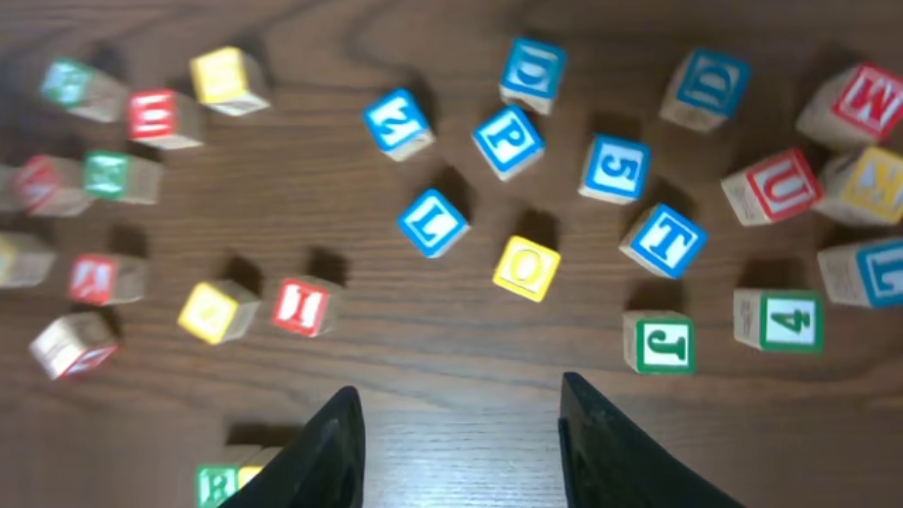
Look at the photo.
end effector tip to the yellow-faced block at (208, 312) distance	244 mm
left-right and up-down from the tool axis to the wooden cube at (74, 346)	249 mm left / 111 mm down
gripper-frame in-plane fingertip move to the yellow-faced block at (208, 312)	152 mm left / 83 mm down
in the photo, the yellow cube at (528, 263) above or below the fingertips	Above
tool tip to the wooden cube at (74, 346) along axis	174 mm
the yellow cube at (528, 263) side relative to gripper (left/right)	Right
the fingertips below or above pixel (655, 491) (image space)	Above
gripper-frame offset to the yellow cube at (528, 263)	44 mm right / 41 mm down / 159 mm forward
